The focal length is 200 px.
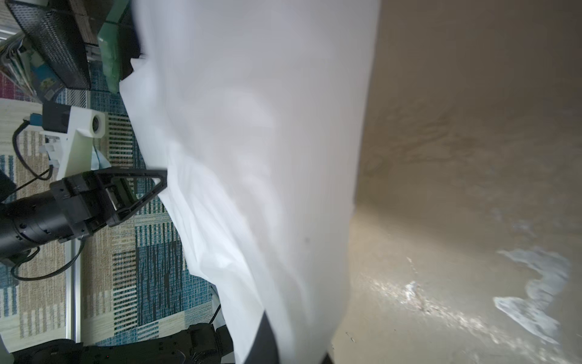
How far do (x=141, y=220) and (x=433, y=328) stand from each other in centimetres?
83.5

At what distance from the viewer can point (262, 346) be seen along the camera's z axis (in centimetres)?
6.1

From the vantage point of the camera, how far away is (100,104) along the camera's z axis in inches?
25.84

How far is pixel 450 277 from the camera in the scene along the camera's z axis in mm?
185

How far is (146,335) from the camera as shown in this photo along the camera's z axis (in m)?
0.72

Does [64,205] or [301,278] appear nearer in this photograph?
[301,278]

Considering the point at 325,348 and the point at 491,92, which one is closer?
the point at 325,348

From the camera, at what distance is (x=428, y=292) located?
0.659 feet

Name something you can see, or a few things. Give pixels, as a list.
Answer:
- raincoat (252,158)

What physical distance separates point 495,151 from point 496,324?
127mm

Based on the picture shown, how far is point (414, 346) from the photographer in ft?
0.70

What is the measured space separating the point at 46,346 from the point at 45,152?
1.092 ft

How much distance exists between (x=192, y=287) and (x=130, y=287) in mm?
203

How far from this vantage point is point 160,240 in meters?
0.75

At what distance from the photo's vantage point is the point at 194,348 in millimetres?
473

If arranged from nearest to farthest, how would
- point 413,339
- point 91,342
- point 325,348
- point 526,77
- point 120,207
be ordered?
point 325,348 → point 526,77 → point 413,339 → point 120,207 → point 91,342

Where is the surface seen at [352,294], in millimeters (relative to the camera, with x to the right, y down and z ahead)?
(87, 142, 273)

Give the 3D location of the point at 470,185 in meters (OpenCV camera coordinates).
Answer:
(0.154, 0.004, 0.171)
